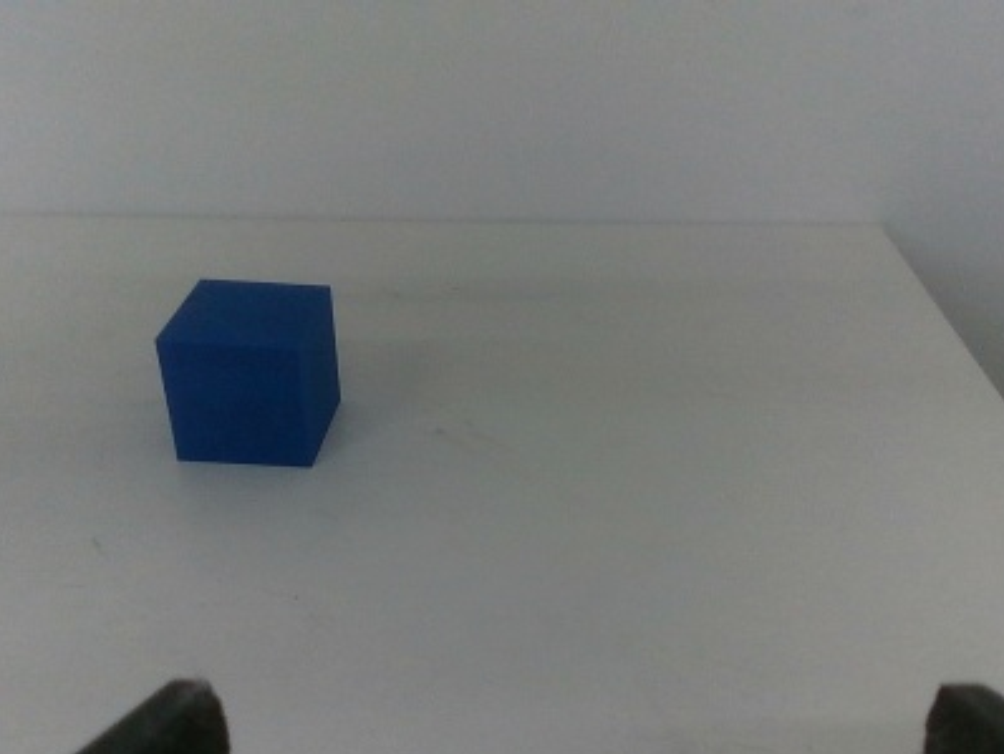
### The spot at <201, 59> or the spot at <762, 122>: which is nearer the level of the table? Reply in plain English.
The one that's lower is the spot at <762, 122>.

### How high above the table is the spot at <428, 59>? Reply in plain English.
Relative to the table, the height of the spot at <428, 59> is 8.4 centimeters.

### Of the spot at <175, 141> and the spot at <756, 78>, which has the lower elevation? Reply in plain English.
Of the spot at <175, 141> and the spot at <756, 78>, the spot at <175, 141> is lower.

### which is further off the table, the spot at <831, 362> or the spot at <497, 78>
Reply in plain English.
The one that's higher is the spot at <497, 78>.

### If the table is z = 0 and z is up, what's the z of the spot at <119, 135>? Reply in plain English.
Measured up from the table, the spot at <119, 135> is at 4.0 centimeters.

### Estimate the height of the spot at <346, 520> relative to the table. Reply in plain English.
Relative to the table, the height of the spot at <346, 520> is 0.0 centimeters.

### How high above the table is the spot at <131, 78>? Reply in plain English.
Measured up from the table, the spot at <131, 78> is at 7.1 centimeters.

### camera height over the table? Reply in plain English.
The lens's height over the table is 24.7 centimeters.

